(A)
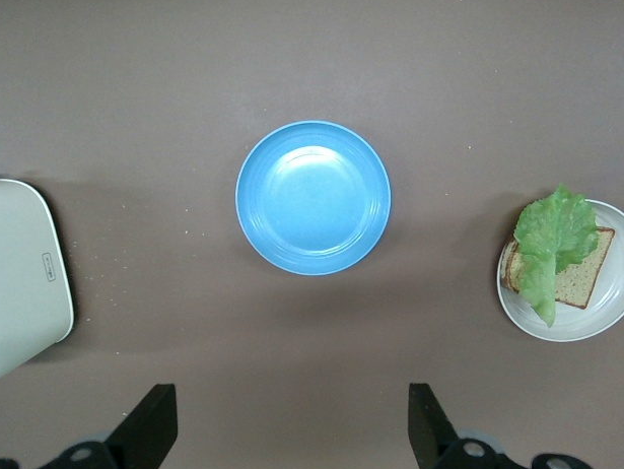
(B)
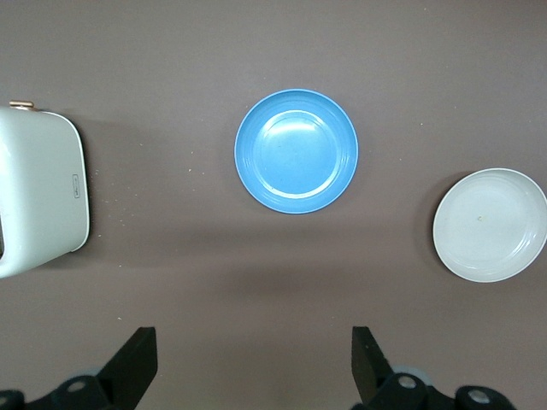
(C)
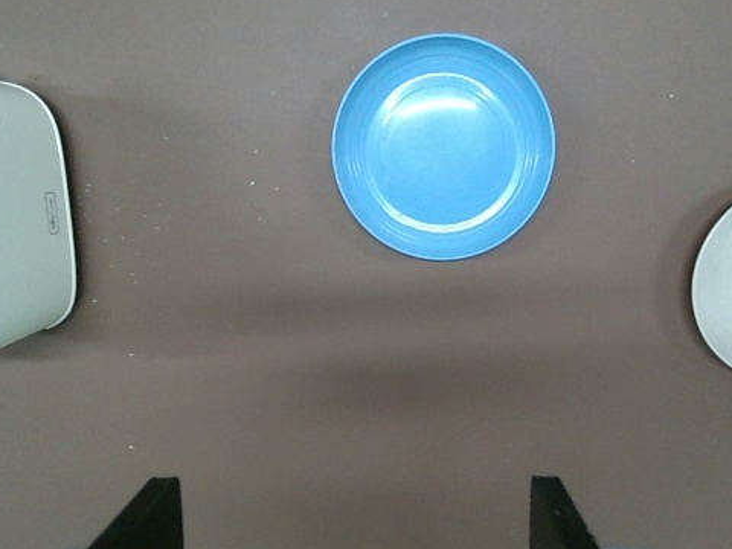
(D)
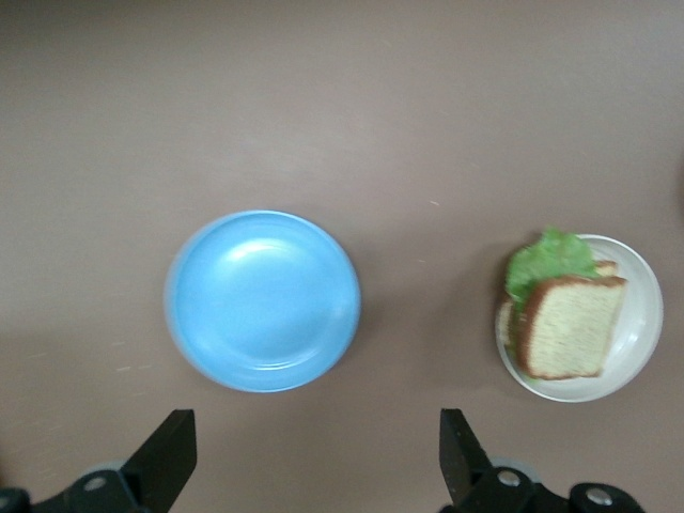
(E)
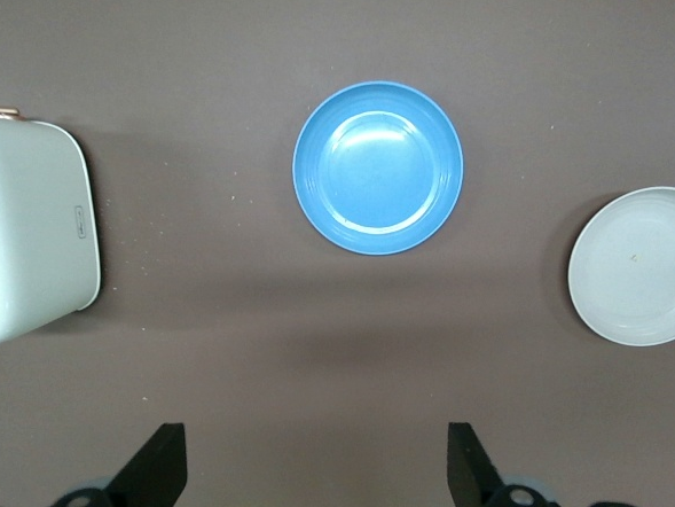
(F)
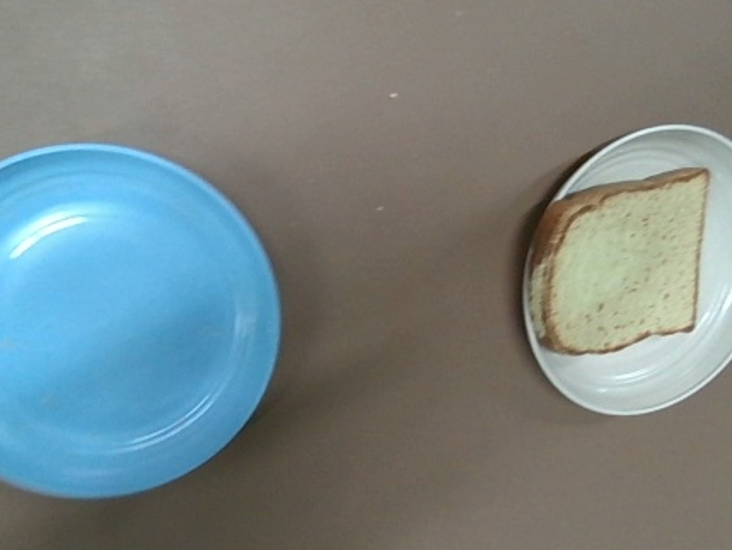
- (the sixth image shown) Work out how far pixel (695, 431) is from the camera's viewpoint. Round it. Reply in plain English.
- I'd estimate 53 cm.
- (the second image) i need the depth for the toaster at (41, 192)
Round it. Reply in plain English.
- 44 cm, roughly.
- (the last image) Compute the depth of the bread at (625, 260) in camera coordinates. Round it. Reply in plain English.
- About 44 cm from the camera.
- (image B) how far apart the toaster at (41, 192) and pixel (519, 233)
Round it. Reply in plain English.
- I get 74 cm.
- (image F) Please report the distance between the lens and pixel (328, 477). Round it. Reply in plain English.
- It's 43 cm away.
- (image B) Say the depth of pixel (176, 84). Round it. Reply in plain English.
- The depth is 54 cm.
